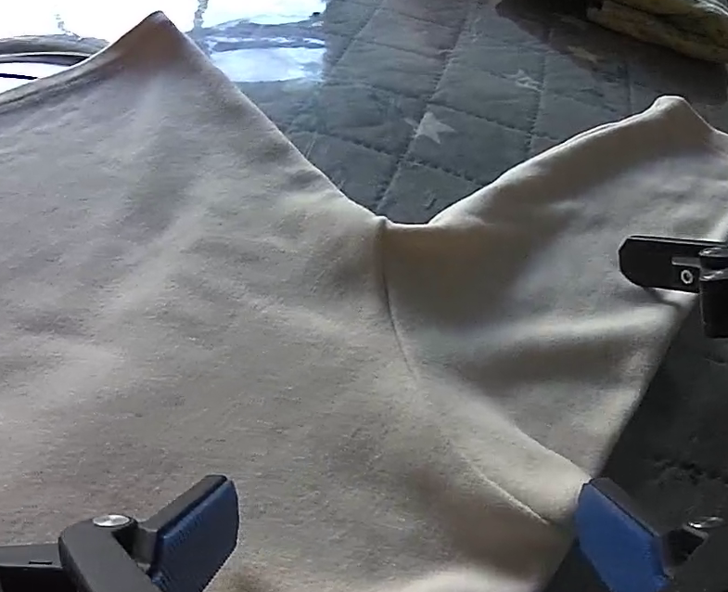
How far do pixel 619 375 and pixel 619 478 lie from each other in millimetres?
38

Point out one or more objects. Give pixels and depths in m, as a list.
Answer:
- quilted grey table (462, 78): 0.358 m

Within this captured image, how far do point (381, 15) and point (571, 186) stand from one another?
19.4 cm

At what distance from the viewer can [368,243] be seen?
229 mm

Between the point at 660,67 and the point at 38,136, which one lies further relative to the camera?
the point at 660,67

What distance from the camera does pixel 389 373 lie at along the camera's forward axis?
0.662 feet

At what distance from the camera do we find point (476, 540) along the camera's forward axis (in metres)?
0.166

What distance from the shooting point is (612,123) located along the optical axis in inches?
12.47

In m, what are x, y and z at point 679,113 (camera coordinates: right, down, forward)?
(0.168, -0.100, 0.335)

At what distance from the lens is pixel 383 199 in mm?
274

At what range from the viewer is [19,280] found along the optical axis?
22.1cm

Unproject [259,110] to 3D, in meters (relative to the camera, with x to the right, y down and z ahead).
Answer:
(-0.046, -0.081, 0.292)

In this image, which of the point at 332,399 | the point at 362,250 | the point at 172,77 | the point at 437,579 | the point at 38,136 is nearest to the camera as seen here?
the point at 437,579

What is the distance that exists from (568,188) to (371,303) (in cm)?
11.4

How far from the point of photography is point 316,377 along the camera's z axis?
0.202 meters

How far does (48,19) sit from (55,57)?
0.057 m

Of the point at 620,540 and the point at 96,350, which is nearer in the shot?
the point at 620,540

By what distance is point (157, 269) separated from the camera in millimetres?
230
